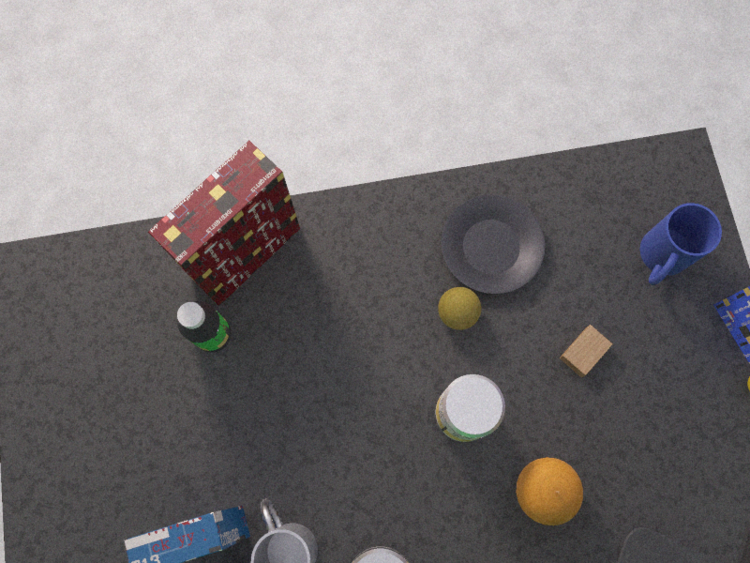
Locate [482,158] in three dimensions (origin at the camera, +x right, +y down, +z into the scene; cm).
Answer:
(26.7, -30.6, 185.1)

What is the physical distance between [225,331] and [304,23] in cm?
122.6

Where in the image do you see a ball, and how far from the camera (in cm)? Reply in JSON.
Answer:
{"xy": [459, 308], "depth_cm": 95.7}

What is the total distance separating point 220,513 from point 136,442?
0.218 m

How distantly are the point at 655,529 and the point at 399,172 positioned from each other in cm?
111.2

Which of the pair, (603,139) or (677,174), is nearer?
(677,174)

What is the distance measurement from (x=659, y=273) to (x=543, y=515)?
0.338 metres

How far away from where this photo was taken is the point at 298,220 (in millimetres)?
1046

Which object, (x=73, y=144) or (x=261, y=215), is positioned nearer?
(x=261, y=215)

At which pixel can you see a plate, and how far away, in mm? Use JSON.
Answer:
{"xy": [493, 244], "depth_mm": 1033}

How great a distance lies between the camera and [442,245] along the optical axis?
3.335 ft

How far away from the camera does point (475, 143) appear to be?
186.1cm

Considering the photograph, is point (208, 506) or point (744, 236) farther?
point (744, 236)

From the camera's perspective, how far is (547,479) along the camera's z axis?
34.94 inches

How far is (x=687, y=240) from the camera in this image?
40.53 inches

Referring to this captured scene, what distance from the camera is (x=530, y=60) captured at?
75.55 inches

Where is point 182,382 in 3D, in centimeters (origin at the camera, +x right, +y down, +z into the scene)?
(-25.6, 13.4, 98.9)

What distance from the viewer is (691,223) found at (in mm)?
996

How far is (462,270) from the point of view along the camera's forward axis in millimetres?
1014
